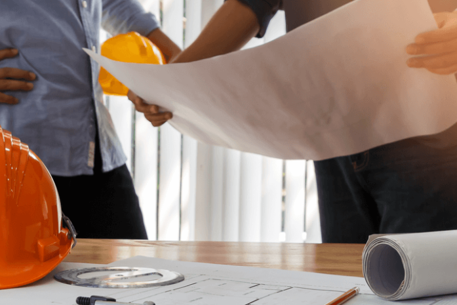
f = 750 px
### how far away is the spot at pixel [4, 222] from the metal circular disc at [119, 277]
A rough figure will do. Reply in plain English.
Roughly 6 inches.

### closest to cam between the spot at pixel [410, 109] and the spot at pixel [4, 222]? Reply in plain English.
That would be the spot at pixel [4, 222].

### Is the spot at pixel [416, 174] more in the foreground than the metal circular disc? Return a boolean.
False

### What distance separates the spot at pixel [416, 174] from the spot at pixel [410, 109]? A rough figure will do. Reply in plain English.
About 7 inches, straight-line.

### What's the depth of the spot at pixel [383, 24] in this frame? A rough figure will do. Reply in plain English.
39 inches from the camera.

